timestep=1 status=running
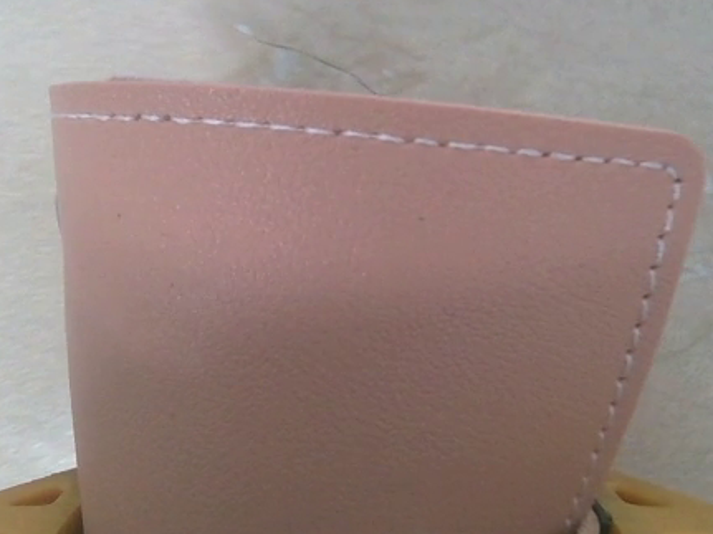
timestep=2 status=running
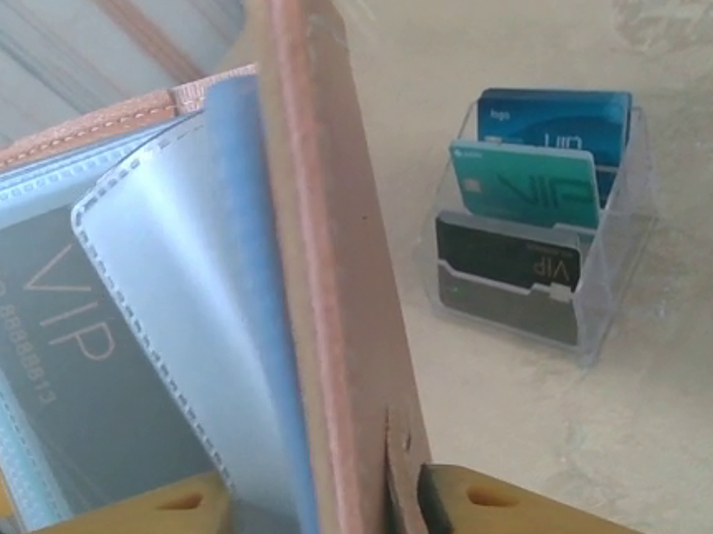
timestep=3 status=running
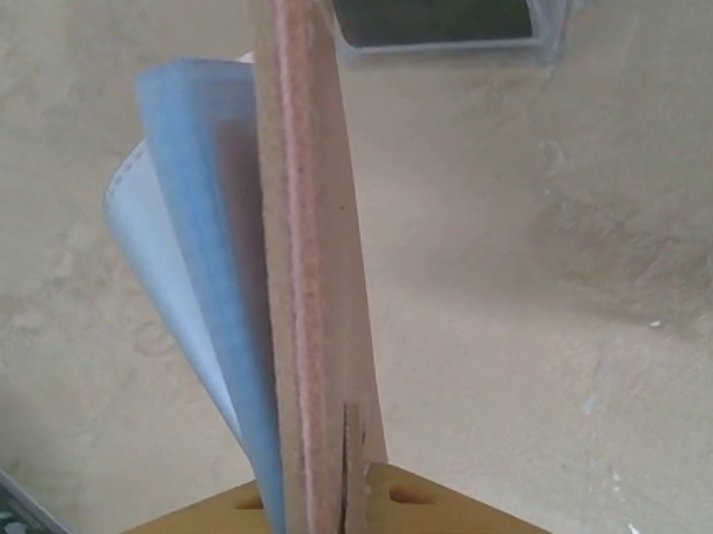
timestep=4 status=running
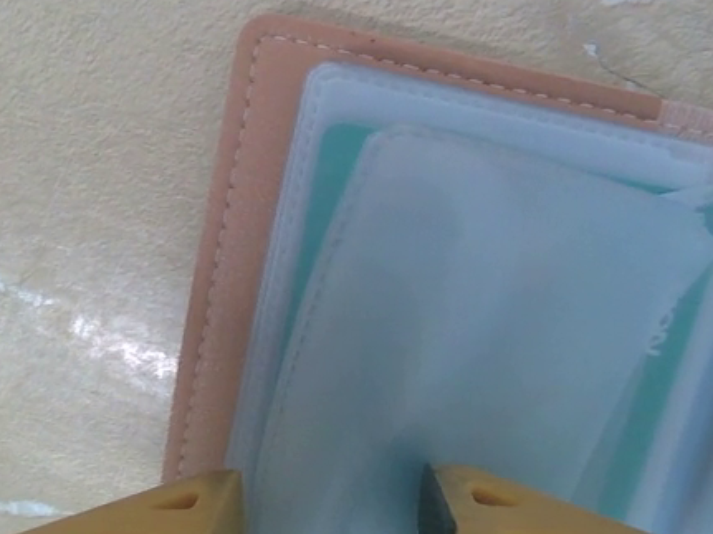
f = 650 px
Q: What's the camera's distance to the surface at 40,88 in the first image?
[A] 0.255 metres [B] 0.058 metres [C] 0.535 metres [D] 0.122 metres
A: [D]
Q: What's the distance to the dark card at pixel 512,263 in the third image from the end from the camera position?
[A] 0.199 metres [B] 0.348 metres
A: [B]
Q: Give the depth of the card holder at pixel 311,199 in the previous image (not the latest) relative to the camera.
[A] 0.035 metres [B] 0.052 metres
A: [B]
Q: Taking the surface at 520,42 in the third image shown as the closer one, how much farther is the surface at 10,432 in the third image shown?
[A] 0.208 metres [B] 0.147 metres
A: [A]
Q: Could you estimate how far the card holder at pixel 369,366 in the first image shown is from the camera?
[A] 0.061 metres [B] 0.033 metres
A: [A]
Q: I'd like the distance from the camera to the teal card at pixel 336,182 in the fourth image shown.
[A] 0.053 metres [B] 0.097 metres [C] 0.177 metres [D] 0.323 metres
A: [B]
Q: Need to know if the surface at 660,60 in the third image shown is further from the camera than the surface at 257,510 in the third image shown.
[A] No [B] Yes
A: [B]
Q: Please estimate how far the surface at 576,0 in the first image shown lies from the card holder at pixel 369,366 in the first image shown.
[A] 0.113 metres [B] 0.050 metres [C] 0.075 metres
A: [C]
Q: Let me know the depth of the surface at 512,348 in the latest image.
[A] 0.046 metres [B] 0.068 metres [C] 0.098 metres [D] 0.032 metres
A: [C]
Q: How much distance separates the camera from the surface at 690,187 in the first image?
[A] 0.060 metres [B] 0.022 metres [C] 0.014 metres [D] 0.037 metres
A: [A]
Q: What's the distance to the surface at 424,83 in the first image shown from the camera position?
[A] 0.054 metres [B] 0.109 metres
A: [B]
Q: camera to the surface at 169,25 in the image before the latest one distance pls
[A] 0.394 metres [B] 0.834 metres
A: [A]
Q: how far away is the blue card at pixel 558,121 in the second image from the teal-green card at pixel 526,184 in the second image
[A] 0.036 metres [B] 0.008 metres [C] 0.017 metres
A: [A]
